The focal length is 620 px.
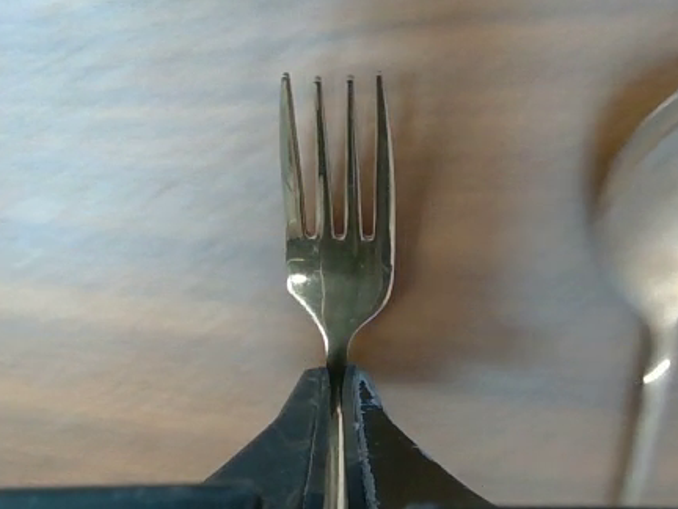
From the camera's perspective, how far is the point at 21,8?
0.443 ft

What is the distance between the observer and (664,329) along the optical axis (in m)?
0.143

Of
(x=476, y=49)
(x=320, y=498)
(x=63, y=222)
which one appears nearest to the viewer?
(x=320, y=498)

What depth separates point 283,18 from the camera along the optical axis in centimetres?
12.9

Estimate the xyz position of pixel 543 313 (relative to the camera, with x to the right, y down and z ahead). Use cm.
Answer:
(4.9, 1.4, 14.5)

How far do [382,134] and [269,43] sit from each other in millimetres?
30

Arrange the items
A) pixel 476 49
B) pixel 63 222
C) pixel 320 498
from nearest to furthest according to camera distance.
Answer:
pixel 320 498 < pixel 476 49 < pixel 63 222

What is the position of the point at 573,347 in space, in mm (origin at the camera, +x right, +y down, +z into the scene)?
(57, 23, 148)

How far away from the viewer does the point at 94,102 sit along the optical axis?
0.462 feet

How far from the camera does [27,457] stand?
0.185m

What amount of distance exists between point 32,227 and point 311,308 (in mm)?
75

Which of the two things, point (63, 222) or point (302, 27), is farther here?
point (63, 222)

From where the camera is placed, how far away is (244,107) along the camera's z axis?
13.7 centimetres

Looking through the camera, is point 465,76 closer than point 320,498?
No

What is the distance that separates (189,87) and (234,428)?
0.300ft

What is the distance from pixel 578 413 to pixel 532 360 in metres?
0.020

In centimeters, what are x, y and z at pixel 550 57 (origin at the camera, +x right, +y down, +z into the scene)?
(4.2, -3.9, 12.5)

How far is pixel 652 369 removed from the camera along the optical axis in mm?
147

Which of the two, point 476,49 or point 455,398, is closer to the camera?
point 476,49

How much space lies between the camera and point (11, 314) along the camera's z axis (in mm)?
166

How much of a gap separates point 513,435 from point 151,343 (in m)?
0.099

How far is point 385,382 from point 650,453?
2.84 inches

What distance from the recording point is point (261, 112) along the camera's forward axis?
137 mm
